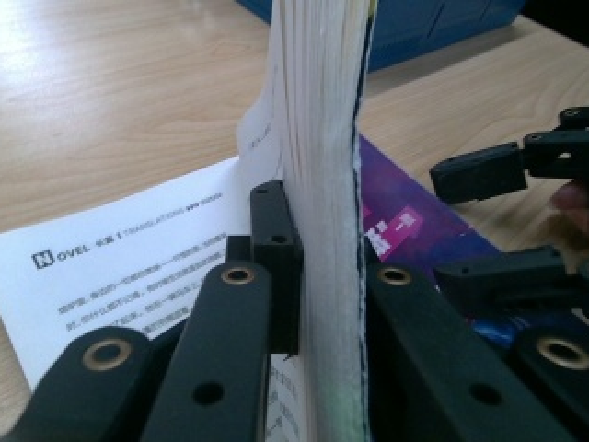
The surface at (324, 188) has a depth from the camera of 7.4 cm.
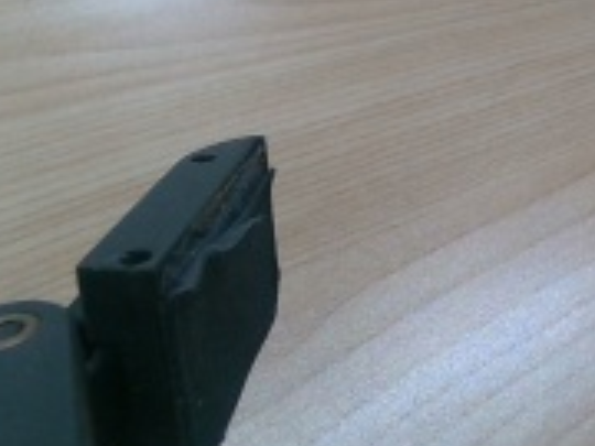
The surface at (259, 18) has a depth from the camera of 22.5 cm.
